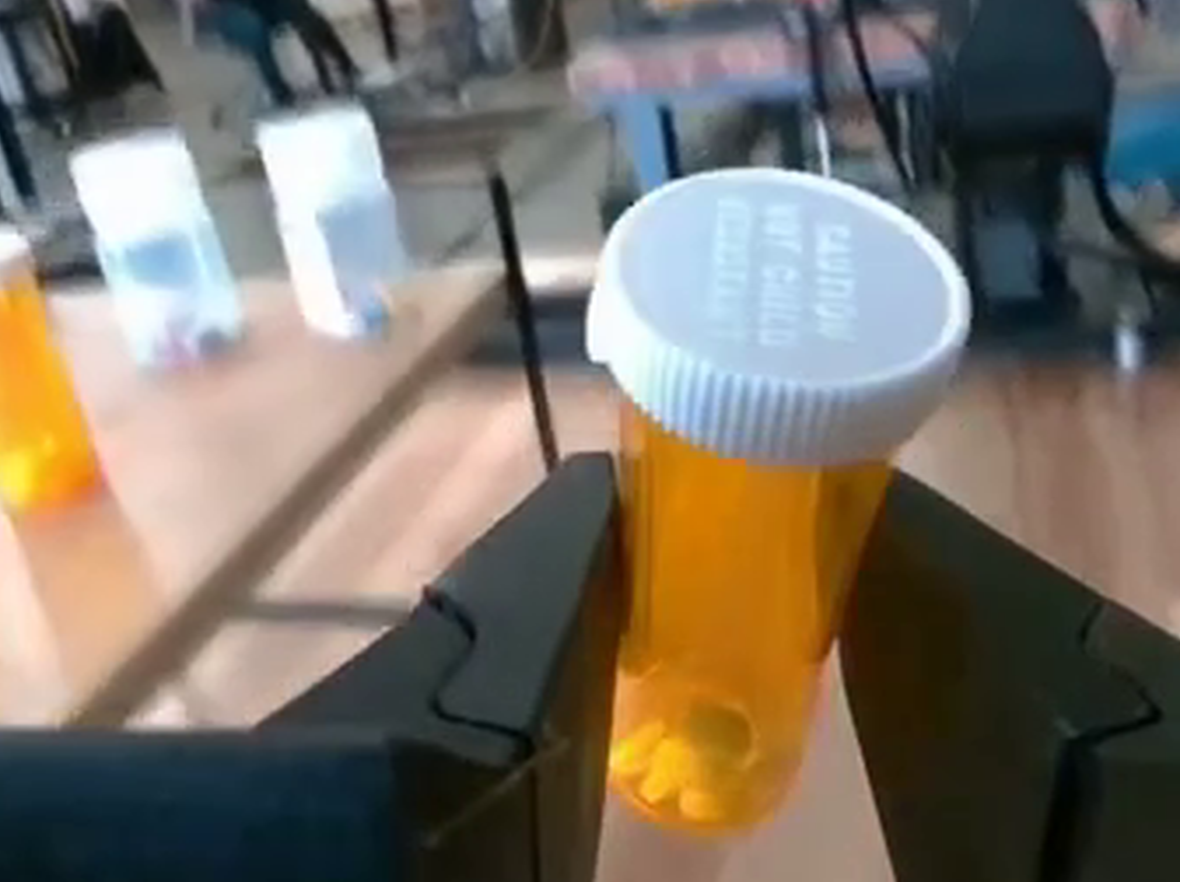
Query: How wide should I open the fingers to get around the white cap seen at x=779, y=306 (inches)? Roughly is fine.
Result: about 1 in
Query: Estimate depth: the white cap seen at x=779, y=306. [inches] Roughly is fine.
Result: about 3 in
